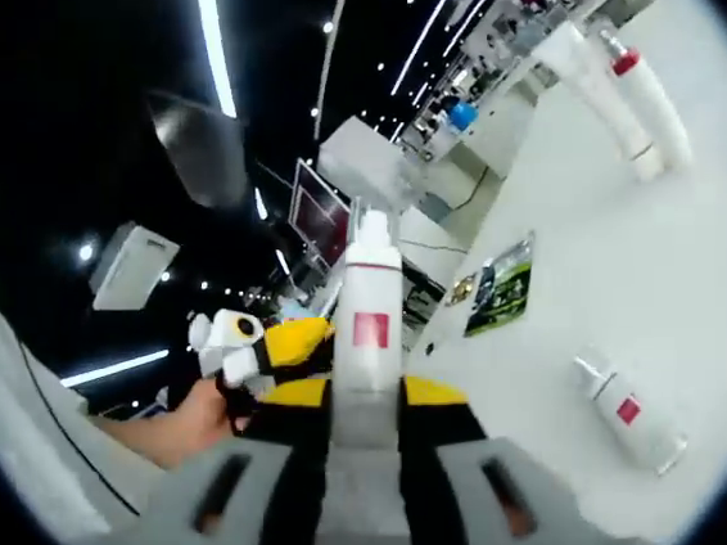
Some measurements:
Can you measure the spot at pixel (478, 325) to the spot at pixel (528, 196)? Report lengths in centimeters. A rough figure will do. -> 28
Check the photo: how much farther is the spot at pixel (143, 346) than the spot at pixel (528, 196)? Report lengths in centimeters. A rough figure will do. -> 296
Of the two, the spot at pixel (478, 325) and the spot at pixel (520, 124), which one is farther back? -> spot at pixel (520, 124)
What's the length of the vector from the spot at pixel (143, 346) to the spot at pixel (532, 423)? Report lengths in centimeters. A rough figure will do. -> 524
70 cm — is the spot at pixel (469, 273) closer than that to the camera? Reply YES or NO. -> YES
